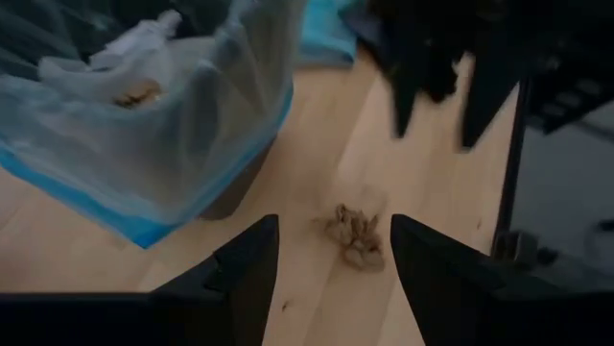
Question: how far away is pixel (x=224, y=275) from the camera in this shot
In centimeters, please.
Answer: Roughly 6.5 cm.

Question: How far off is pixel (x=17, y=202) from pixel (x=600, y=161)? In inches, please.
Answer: Roughly 84.3 in.

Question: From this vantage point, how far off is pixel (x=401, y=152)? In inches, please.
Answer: Roughly 19.0 in.

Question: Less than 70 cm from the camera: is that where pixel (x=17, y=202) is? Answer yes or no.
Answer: Yes.

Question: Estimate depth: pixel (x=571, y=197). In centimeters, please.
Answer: Roughly 143.7 cm.

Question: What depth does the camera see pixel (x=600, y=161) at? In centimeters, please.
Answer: Roughly 152.1 cm.

